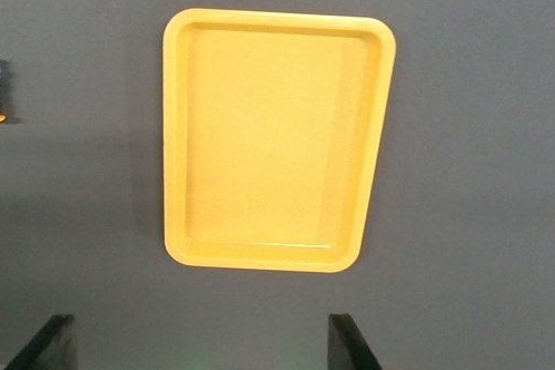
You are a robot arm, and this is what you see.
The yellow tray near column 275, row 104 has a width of 263 mm.
